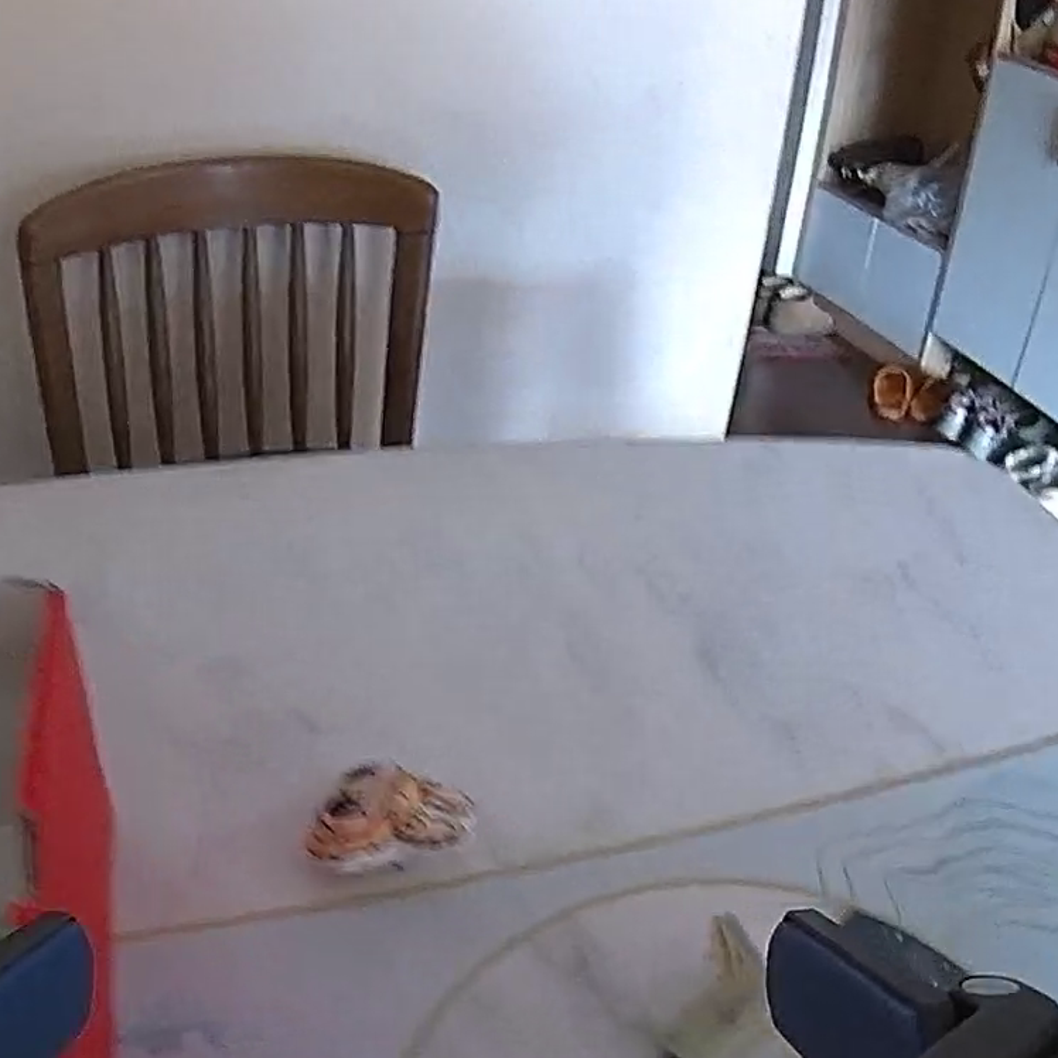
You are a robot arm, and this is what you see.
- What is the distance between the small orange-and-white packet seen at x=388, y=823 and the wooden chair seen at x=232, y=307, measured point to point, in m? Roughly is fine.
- Looks like 0.93 m.
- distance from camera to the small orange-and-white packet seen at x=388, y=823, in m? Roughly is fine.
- It's about 0.36 m away.
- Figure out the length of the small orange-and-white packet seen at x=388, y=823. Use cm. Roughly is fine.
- Somewhere around 6 cm.
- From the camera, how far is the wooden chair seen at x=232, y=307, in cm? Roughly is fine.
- Looks like 114 cm.
